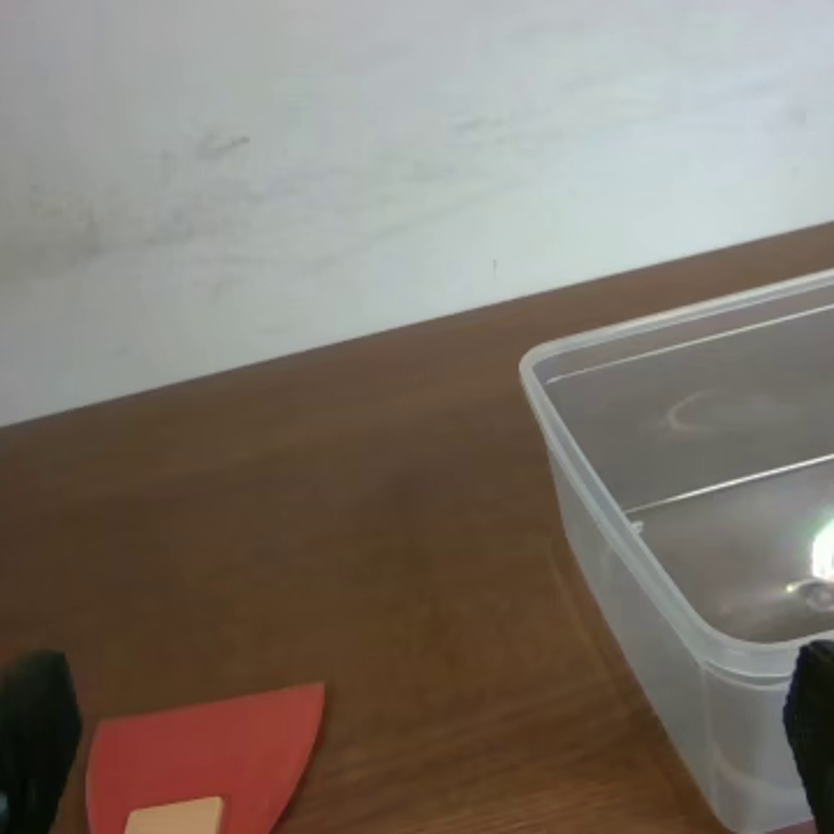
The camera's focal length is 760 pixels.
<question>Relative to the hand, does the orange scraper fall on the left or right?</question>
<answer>For alignment with the orange scraper, the direction of travel is left.</answer>
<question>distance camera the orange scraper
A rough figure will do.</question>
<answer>Looking through the camera, the orange scraper is about 11 in away.</answer>
